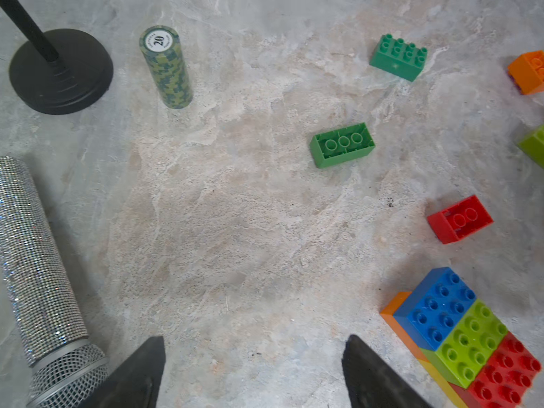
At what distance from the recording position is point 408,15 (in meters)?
0.372

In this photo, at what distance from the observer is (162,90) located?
25.2 centimetres

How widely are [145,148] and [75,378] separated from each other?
206 millimetres

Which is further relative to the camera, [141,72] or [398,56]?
[398,56]

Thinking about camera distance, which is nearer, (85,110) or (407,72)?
(85,110)

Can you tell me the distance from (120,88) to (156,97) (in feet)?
0.152

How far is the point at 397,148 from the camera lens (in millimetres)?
293

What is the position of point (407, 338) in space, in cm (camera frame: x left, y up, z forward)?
(-12.0, -11.3, 20.9)

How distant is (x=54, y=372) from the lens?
0.463ft

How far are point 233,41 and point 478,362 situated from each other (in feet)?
1.362

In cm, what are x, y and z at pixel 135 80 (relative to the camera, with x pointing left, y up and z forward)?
(17.5, 14.7, 28.3)

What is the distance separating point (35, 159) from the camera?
0.235 metres

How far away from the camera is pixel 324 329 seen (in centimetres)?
21.5

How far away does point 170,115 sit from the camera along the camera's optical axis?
27.2 cm

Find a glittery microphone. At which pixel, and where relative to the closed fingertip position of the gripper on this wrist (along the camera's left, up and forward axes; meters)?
[32, 254], offset (0.194, 0.015, 0.081)

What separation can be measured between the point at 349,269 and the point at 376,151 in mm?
140

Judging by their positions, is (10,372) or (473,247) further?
(473,247)

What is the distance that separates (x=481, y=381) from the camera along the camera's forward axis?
0.620 feet
